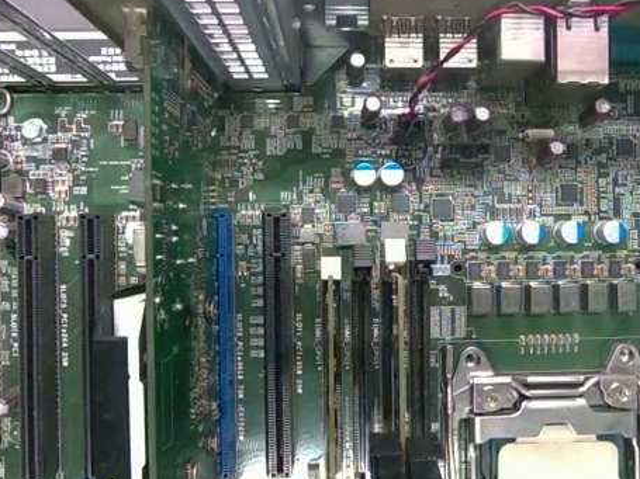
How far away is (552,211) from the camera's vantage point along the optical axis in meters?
0.19

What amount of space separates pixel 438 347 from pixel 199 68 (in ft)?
0.39

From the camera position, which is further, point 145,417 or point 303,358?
point 303,358

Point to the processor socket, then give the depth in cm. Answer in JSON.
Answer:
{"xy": [557, 423], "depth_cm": 18.6}

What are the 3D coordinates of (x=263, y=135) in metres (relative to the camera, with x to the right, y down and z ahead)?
(-0.019, -0.036, 0.198)

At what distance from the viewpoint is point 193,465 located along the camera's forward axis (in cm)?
15.1

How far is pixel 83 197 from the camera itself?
7.89 inches

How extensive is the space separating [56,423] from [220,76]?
13.1cm

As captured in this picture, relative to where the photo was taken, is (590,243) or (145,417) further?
(590,243)

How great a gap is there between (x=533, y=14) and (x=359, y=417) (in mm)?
143

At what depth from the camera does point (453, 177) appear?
19.5 cm

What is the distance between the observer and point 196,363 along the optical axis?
15.7 cm

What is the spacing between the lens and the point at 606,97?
0.634 feet

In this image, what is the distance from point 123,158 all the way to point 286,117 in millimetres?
59

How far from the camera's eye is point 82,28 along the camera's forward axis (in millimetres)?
149

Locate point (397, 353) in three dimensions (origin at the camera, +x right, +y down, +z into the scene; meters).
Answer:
(0.027, 0.040, 0.192)

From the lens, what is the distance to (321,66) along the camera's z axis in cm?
19.7
